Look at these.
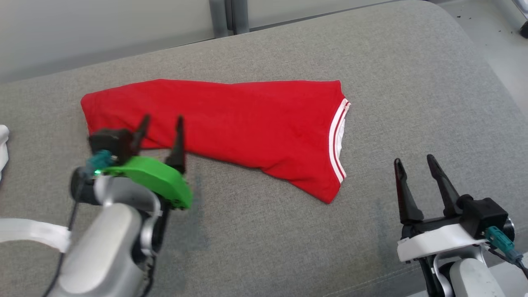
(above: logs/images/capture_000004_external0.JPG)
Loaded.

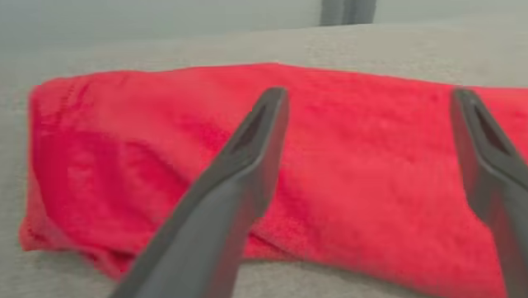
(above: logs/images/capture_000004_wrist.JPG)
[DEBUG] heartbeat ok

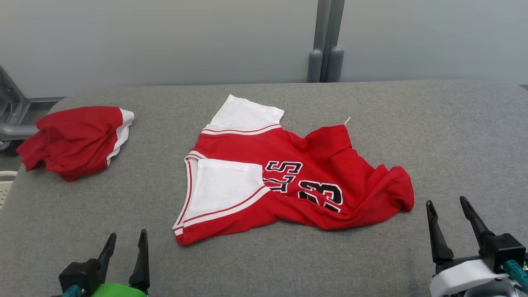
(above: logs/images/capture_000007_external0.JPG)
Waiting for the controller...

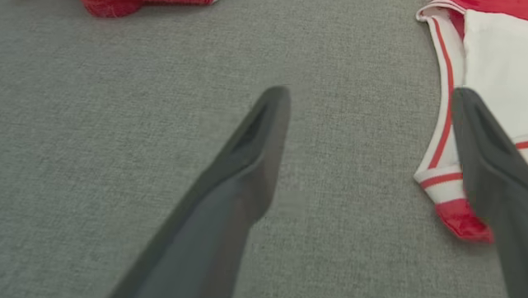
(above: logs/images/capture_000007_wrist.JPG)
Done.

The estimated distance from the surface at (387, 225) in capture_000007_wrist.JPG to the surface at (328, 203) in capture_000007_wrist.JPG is 2.9 centimeters.
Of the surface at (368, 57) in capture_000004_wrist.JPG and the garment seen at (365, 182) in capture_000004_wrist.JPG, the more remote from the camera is the surface at (368, 57) in capture_000004_wrist.JPG.
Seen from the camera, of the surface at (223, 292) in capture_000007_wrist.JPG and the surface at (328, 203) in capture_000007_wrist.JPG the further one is the surface at (328, 203) in capture_000007_wrist.JPG.
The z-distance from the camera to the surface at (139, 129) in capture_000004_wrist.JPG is 23.0 centimeters.
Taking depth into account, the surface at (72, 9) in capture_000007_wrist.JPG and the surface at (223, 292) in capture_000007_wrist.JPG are 28.6 centimeters apart.
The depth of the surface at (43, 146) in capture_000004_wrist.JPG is 22.8 centimeters.
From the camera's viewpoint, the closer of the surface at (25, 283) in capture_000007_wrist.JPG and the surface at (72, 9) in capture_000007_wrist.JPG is the surface at (25, 283) in capture_000007_wrist.JPG.
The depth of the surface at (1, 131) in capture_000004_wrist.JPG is 28.4 centimeters.
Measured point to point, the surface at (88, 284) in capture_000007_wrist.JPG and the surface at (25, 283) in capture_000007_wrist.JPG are 2.4 centimeters apart.
